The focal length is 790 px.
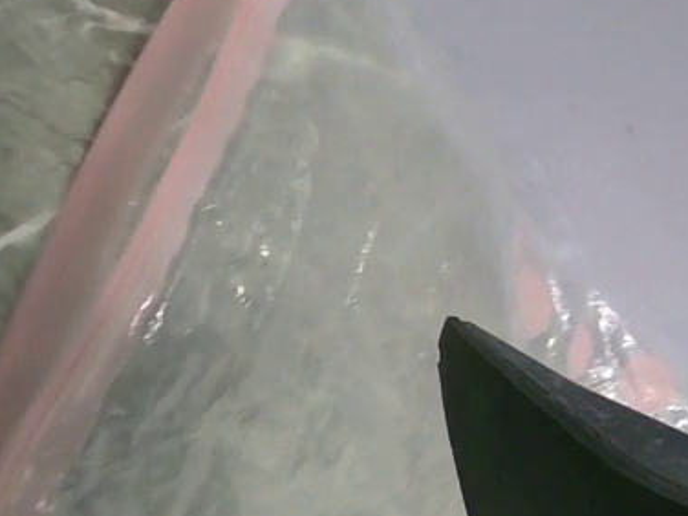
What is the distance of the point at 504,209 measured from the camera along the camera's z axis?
338 mm

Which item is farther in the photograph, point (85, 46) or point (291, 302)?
point (291, 302)

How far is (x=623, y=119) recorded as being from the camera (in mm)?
285

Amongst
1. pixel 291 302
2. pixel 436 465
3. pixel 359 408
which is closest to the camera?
pixel 291 302

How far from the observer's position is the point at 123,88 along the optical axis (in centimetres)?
18.4

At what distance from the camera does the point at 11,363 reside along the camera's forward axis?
0.16 metres

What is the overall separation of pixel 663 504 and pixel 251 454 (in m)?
0.16

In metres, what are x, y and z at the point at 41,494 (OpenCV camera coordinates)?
(-0.065, 0.051, 0.164)

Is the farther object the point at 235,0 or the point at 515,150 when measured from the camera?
the point at 515,150

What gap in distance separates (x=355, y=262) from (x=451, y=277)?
0.06 m

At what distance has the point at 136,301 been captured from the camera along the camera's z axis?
0.19m

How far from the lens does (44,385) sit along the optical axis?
6.51 inches

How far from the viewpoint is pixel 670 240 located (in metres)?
0.33

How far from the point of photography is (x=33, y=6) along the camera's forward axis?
0.17 meters

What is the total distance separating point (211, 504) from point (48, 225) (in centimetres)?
8.6

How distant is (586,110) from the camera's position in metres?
0.29

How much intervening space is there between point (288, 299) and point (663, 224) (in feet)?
0.54

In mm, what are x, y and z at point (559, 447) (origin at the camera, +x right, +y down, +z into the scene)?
(25, 22, 96)

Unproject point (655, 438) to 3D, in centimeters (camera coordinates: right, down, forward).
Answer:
(3.5, 2.1, 9.6)

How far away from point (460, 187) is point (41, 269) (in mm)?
190

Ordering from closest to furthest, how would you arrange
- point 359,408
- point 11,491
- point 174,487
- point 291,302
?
point 11,491 < point 174,487 < point 291,302 < point 359,408

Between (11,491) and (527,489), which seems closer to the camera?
(527,489)

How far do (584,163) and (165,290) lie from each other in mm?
181
